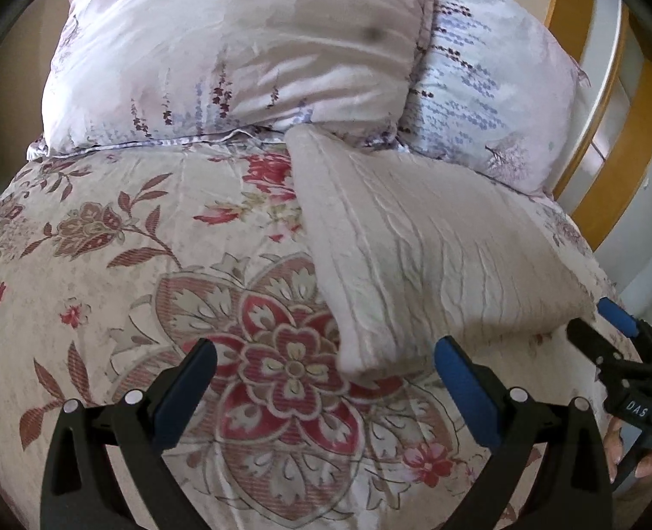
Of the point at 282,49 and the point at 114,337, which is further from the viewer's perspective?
the point at 282,49

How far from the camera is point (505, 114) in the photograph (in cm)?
27.8

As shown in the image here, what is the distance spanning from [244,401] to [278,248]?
95 mm

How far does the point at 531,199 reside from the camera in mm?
401

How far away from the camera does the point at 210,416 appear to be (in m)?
0.091

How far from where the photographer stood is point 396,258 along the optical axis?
0.109 m

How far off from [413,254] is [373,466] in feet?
0.317

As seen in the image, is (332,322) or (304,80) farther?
(304,80)

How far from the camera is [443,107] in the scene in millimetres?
286

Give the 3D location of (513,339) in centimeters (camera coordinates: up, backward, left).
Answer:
(-5.4, -15.3, -13.8)

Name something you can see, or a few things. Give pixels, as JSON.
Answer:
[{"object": "folded cream cable-knit sweater", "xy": [418, 262]}]

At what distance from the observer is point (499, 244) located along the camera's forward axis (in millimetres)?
141

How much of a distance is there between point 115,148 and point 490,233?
0.376 meters

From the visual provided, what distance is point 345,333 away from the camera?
0.338ft

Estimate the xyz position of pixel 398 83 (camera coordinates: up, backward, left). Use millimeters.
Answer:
(222, -258, -87)

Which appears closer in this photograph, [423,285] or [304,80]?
[423,285]

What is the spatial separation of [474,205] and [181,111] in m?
0.272

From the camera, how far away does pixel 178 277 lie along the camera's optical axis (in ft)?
0.444
